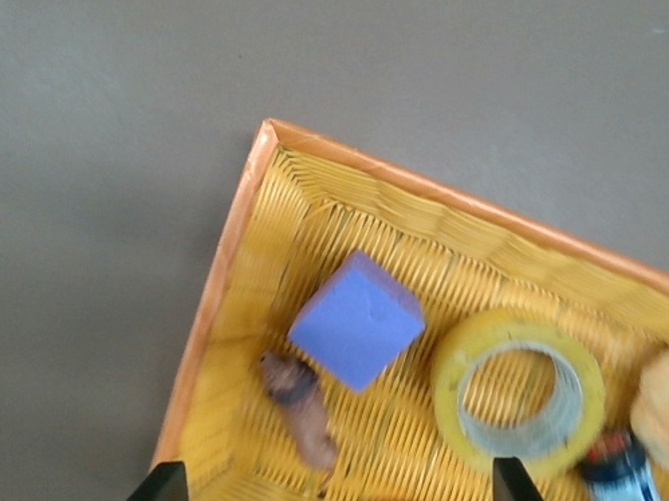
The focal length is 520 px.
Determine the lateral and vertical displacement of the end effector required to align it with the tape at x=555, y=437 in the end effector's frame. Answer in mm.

Right by 137 millimeters, then down by 72 millimeters.

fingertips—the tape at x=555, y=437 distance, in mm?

240 millimeters.

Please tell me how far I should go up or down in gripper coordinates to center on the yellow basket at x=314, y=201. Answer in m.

Up by 0.089 meters.

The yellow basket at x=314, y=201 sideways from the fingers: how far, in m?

Left by 0.029 meters.

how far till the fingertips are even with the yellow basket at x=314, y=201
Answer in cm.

20.5 centimeters.

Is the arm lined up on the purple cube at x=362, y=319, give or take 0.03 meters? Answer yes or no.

Yes.

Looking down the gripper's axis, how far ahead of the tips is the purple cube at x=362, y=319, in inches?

6.1 inches.

